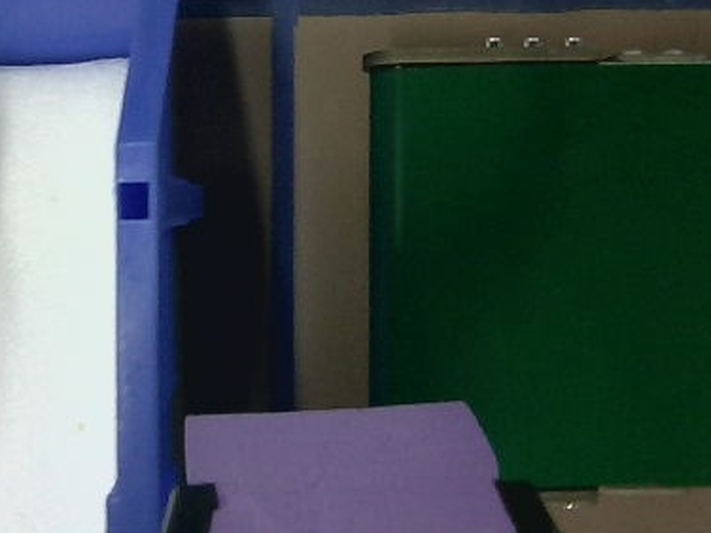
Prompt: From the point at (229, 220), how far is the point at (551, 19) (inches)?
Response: 6.4 inches.

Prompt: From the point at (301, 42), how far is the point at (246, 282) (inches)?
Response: 4.2 inches.

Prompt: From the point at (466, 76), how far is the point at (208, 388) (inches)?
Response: 6.8 inches.

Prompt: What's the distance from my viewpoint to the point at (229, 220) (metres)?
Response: 0.373 metres.

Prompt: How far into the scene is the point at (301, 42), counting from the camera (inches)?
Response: 14.5 inches.

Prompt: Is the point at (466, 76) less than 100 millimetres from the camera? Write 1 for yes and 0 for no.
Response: 0

